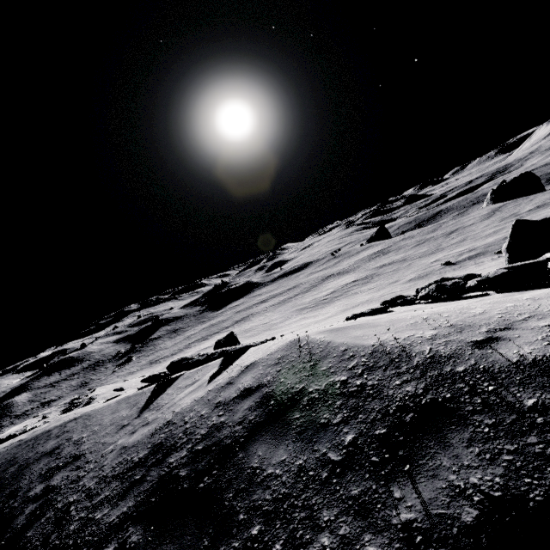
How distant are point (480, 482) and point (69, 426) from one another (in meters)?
13.1

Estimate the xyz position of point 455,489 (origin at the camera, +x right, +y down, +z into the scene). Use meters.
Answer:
(1.47, 1.74, 2.23)

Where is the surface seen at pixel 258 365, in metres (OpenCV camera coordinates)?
(-0.37, 2.01, 6.09)

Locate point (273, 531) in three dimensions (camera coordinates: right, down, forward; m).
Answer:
(-0.01, 2.53, 2.71)

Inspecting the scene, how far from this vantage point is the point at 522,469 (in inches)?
83.3

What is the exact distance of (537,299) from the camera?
430cm

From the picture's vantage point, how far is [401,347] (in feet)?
13.4

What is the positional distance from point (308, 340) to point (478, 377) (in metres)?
3.22

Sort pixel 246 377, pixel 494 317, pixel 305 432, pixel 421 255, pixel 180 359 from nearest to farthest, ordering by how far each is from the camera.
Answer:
pixel 305 432
pixel 494 317
pixel 246 377
pixel 180 359
pixel 421 255

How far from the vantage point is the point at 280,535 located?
2.64 m

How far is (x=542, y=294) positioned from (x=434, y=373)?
9.06 ft

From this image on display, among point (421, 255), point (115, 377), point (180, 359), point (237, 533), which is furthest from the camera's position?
point (115, 377)

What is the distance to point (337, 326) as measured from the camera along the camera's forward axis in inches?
263

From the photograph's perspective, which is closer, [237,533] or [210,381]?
[237,533]

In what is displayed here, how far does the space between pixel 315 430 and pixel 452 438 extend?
62.0 inches

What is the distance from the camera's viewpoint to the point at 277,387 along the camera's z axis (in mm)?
4922

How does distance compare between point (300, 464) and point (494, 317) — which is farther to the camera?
point (494, 317)

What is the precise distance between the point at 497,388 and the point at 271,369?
370 centimetres

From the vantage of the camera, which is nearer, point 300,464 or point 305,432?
point 300,464

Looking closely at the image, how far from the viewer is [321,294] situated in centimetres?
5872

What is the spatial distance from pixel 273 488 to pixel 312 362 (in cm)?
218

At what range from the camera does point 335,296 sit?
50719 millimetres

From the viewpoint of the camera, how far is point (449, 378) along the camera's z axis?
318 centimetres
